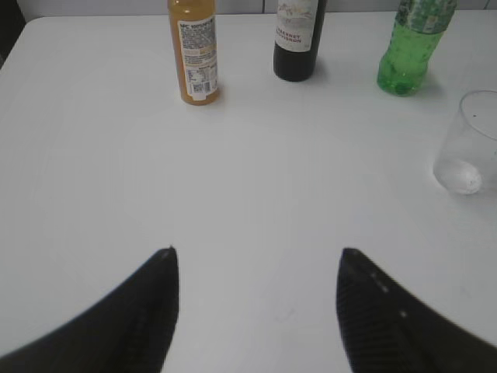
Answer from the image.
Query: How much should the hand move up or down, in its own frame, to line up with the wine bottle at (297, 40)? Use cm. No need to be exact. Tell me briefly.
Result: Move 6 centimetres up.
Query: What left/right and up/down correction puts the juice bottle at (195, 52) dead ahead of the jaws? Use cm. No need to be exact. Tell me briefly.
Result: Just 7 centimetres to the left and 5 centimetres up.
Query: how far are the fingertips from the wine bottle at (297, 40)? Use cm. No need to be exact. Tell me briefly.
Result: roughly 43 centimetres
